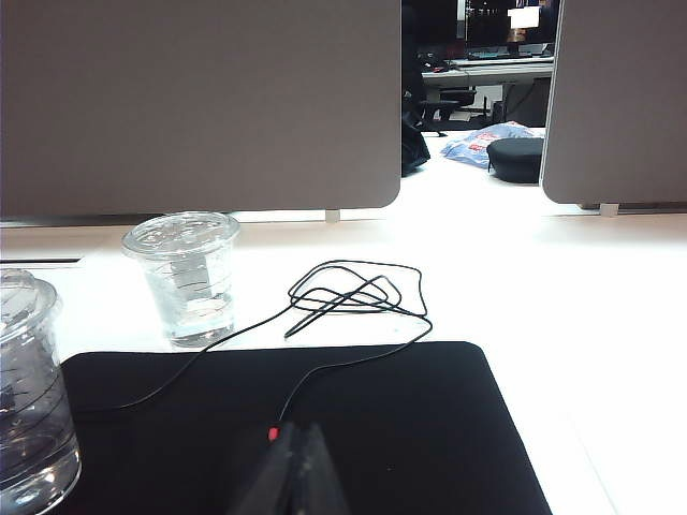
Which one is farther, camera-wise: the spot at column 250, row 343 or the black mat seen at column 429, row 428?

The spot at column 250, row 343

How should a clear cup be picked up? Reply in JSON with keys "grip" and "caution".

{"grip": "hold it gently around the sides", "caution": "keep it upright and don't squeeze hard, as it may spill"}

Camera-to-spot at column 237, row 442 range?

Roughly 30cm

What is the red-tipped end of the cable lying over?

The red-tipped end of the cable is over the black mat.

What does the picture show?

A white desk with a black mat, a thin black cable and two clear cups, with grey panels behind and another desk with a monitor in the background.

